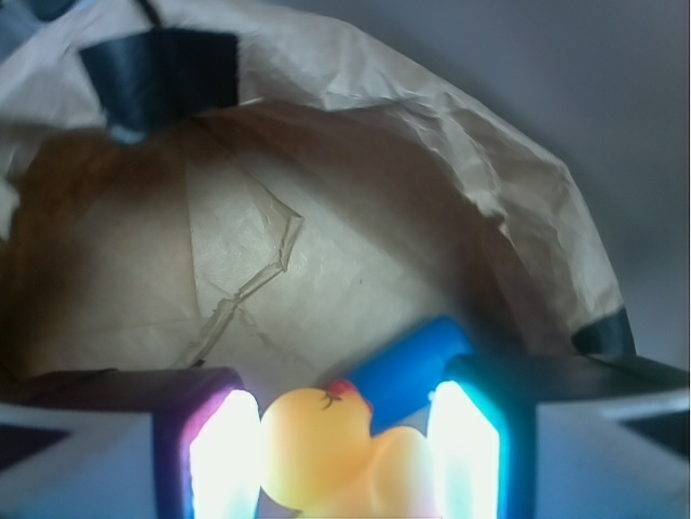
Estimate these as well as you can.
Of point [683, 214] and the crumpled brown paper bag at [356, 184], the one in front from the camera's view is the crumpled brown paper bag at [356, 184].
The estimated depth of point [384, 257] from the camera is 0.19 m.
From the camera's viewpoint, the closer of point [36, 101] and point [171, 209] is point [36, 101].
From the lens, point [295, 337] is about 0.18 m away.
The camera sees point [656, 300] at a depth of 0.21 m.
